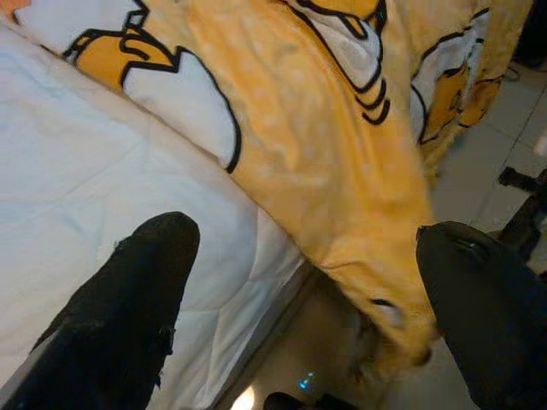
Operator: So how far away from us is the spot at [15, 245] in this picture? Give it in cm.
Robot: The range from the camera to the spot at [15, 245] is 25.3cm.
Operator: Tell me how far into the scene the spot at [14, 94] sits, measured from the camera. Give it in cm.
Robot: Seen from the camera, the spot at [14, 94] lies at a depth of 31.4cm.
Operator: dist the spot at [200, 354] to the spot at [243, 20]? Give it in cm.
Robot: In the real scene, the spot at [200, 354] and the spot at [243, 20] are separated by 29.6cm, point to point.
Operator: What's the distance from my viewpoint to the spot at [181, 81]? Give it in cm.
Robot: The spot at [181, 81] has a depth from the camera of 29.5cm.
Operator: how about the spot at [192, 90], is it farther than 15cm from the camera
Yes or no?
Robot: yes
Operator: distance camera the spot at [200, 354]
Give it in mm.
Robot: Seen from the camera, the spot at [200, 354] lies at a depth of 270mm.
